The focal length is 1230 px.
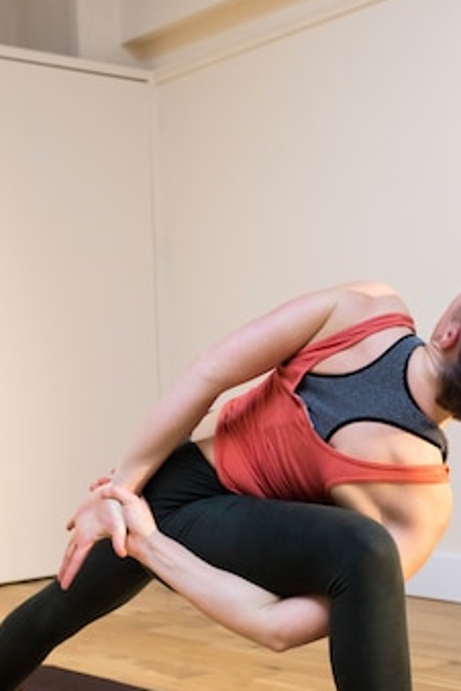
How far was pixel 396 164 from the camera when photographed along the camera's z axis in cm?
377

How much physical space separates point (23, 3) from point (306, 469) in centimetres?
372

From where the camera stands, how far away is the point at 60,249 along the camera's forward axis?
173 inches

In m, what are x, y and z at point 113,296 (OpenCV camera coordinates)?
(-0.43, -0.18, 4.53)

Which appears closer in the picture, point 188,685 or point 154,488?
point 154,488

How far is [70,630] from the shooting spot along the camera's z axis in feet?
7.03

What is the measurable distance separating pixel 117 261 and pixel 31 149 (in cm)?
50

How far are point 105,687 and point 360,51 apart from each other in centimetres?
216

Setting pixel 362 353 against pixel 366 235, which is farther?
pixel 366 235

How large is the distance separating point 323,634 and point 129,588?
47cm

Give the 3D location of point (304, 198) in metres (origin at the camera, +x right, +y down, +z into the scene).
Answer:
(0.25, -0.48, 4.09)

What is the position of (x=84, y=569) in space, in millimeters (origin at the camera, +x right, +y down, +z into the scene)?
(-245, 377, 2060)

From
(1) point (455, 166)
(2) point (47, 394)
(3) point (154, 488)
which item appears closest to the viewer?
(3) point (154, 488)

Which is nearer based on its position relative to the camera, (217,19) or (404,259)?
(404,259)

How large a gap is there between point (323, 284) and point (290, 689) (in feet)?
5.67

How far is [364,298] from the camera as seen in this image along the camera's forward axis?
1.85 metres

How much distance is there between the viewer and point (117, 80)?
180 inches

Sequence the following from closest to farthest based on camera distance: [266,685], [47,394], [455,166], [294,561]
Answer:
[294,561] → [266,685] → [455,166] → [47,394]

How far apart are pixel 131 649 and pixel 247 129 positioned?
1967 mm

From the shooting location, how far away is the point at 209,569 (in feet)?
5.98

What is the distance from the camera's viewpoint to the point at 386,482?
172 cm

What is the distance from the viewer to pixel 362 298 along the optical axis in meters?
1.84

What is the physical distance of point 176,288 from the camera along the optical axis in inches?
183
